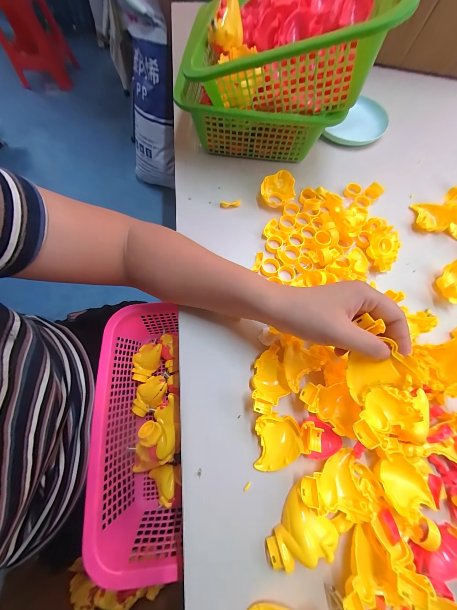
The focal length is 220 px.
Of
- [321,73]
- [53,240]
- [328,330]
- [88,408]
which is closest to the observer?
[328,330]

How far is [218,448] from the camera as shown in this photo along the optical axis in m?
0.241

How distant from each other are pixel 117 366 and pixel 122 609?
73.5cm

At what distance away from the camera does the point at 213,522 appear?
0.713ft

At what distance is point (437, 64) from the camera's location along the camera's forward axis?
1.669ft

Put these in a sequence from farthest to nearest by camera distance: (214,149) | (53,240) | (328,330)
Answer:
(214,149) → (53,240) → (328,330)

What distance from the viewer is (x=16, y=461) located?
0.632 feet

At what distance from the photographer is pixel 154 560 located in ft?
0.884

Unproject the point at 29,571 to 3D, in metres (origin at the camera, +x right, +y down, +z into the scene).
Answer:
(-0.482, 0.644, 0.523)

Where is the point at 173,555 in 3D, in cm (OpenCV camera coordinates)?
(-6.9, 31.5, 27.3)

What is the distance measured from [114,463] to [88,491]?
43 mm

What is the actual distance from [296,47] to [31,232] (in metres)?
0.333

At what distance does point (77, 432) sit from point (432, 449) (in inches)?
17.20

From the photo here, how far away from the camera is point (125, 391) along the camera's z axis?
36.7 cm

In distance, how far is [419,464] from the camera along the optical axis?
23.9cm

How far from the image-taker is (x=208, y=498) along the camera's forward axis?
0.732ft

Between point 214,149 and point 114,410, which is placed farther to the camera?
point 214,149

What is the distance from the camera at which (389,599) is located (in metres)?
0.193

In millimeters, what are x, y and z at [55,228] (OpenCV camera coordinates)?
(-173, -77, 217)

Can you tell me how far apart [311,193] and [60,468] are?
52.9 cm

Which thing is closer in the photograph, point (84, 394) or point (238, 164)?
point (84, 394)

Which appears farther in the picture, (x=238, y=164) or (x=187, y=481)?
(x=238, y=164)

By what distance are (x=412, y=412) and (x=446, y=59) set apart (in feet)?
2.614
